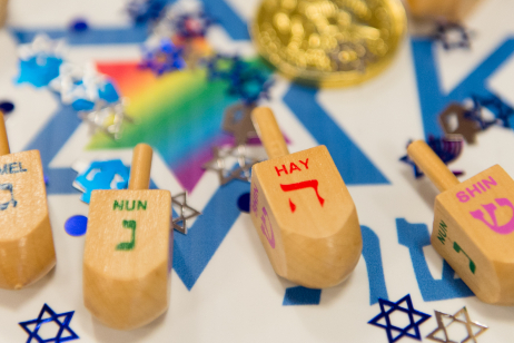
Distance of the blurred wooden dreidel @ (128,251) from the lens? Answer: About 6.9 inches from the camera.
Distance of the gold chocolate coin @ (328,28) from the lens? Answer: About 9.1 inches from the camera.
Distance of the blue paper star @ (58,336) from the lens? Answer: About 7.2 inches from the camera.
